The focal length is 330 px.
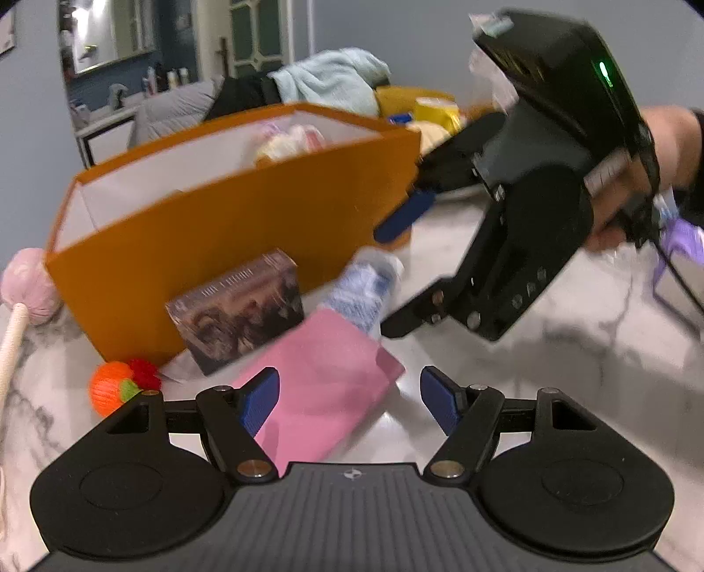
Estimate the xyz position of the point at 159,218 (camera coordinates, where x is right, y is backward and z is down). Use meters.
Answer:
(-0.114, -0.166, -0.045)

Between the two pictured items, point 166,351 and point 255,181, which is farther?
point 166,351

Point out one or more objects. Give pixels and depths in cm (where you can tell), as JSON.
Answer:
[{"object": "packet", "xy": [365, 291], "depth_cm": 24.1}, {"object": "pink case", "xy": [321, 392], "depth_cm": 18.8}, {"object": "box", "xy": [229, 247], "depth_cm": 20.9}, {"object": "pink yarn ball", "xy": [27, 282]}]

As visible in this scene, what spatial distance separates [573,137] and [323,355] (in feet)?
0.60

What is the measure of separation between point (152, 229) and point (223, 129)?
240mm

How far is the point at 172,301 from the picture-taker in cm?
19.1

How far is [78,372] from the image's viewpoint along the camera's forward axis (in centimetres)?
20.7

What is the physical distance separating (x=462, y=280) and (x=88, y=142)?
74.53 inches

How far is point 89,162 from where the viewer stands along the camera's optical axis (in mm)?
1198

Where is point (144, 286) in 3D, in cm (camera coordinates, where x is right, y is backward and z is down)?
(-13.4, -18.1, -0.5)

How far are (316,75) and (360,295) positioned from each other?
67.6 cm

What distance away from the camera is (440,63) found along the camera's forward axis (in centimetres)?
77.8

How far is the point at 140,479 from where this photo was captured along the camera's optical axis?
0.162ft

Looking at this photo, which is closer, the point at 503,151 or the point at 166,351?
the point at 503,151

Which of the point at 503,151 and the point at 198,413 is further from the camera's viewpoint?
the point at 503,151

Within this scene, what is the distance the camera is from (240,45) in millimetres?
1324

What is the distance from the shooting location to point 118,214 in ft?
1.00

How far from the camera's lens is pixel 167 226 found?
172mm
